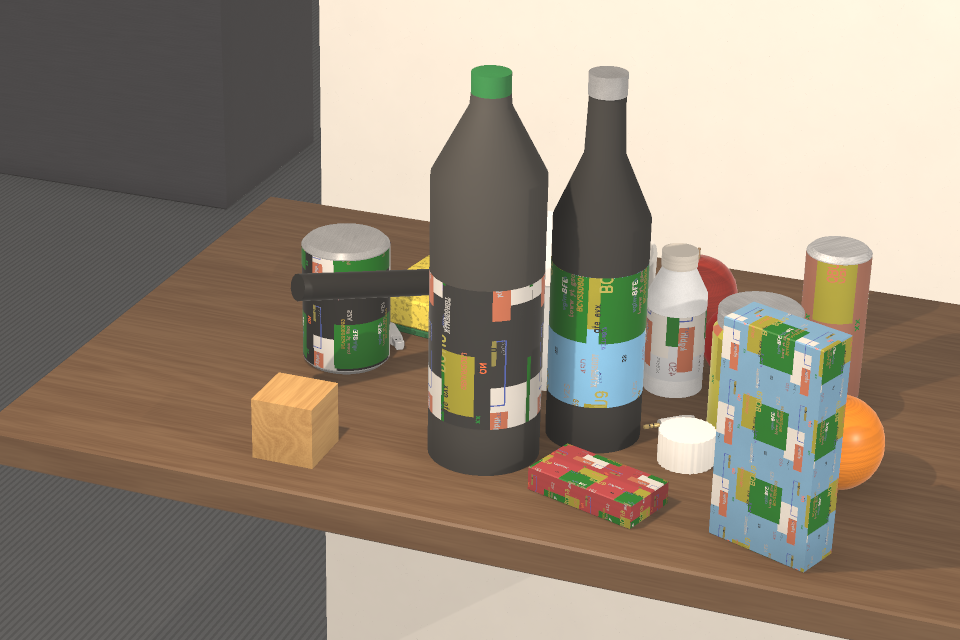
**What distance is the cube at (294, 420) from the camera at? Reply in plain English.**
The camera is separated from the cube at (294, 420) by 5.5 feet.

**How much farther into the scene does the plug at (396, 337) lie than the box at (779, 434)? Reply in plain English.**
Along the optical axis, the plug at (396, 337) lies beyond the box at (779, 434) by 1.1 feet.

**which of point (318, 36) and the can at (346, 321) does the camera see from farther away
Reply in plain English.**
Of point (318, 36) and the can at (346, 321), the one sitting further away is point (318, 36).

